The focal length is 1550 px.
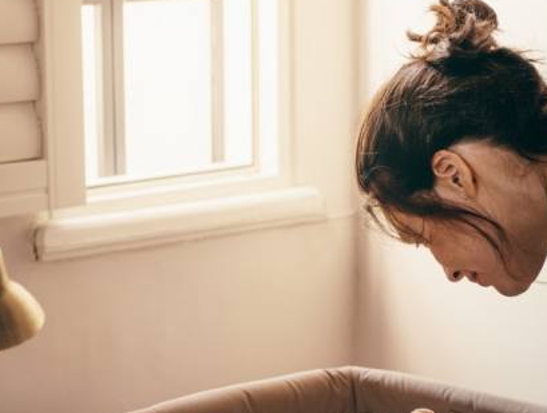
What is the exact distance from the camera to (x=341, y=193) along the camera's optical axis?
3.00 metres

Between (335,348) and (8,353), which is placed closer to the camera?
(8,353)

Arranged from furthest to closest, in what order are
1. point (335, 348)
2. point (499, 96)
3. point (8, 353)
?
point (335, 348) > point (8, 353) > point (499, 96)

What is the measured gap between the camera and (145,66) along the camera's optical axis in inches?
112

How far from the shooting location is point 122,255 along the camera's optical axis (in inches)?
105

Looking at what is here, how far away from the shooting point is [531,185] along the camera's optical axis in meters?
1.53

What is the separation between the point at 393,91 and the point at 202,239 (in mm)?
1237

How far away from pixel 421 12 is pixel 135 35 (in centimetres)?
52

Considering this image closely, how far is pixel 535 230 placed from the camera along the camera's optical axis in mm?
1550

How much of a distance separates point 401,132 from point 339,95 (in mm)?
1434

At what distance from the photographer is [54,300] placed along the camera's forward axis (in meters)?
2.59

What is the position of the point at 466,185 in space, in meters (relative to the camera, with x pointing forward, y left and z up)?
(1.54, -0.19, 0.02)

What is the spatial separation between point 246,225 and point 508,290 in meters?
1.25

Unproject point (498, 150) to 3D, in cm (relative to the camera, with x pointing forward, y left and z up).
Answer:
(152, -22, 6)

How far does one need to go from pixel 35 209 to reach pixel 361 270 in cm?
81

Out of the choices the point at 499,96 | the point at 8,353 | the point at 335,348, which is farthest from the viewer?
the point at 335,348

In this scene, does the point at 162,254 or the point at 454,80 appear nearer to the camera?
the point at 454,80

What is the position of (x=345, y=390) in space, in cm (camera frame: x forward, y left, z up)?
(215, -10, -26)

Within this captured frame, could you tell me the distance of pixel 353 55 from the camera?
2997 millimetres

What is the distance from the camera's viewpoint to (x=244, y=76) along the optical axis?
9.64 ft

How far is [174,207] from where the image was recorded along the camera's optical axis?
2.73 m

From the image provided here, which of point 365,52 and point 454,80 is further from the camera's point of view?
point 365,52

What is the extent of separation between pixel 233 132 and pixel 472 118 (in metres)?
1.48
